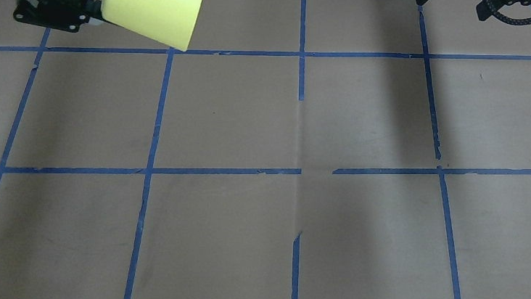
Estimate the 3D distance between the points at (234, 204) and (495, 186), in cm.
43.5
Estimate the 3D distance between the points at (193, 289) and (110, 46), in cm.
48.4
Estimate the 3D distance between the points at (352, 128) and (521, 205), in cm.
31.2
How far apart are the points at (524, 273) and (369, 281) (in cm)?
24.2
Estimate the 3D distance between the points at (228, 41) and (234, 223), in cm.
35.9
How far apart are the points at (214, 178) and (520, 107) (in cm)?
56.3
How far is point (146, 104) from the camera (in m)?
0.90
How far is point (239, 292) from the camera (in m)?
0.75
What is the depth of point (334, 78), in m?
0.95
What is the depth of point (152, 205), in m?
0.81
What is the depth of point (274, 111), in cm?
90.6
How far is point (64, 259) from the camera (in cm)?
76.6
